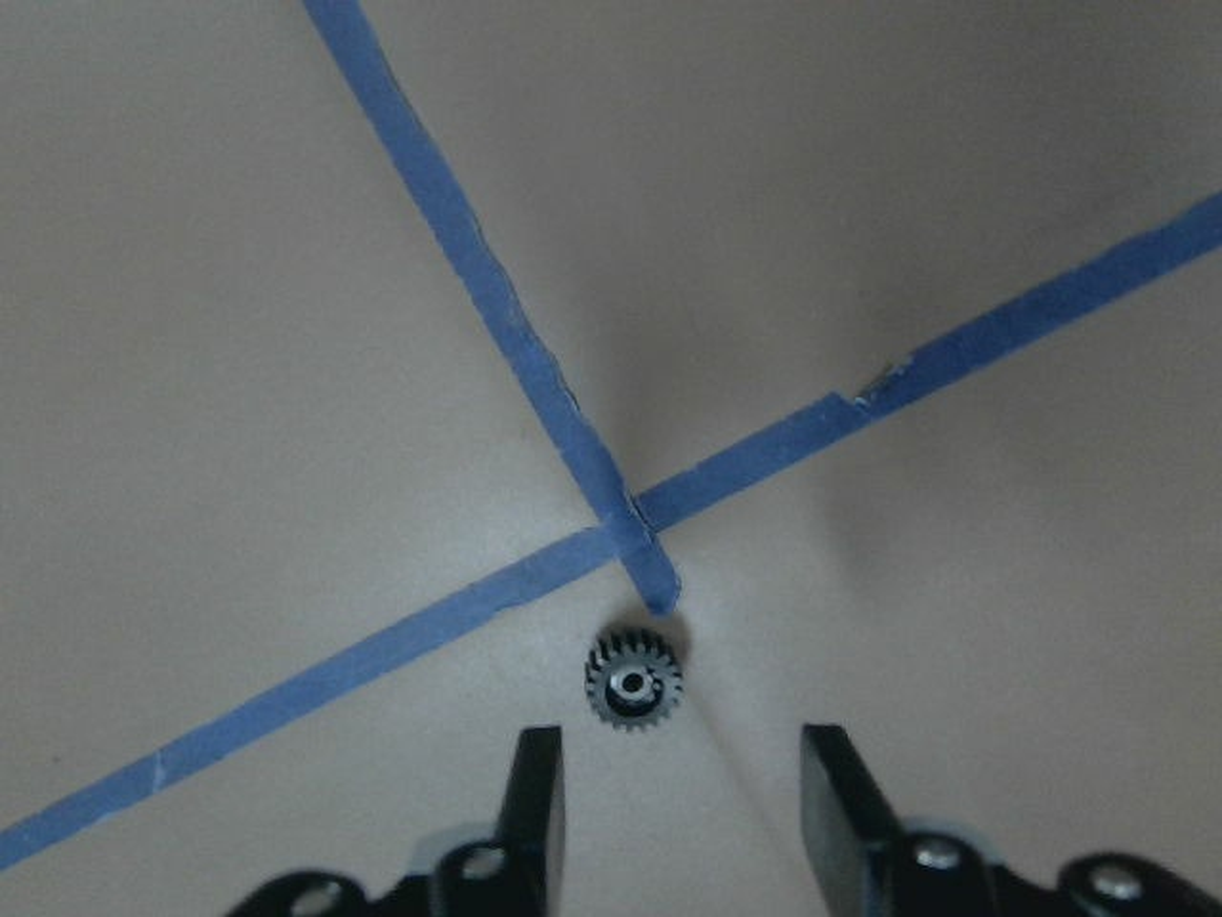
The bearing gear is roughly 2.4 cm across.
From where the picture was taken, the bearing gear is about 23.3 cm away.
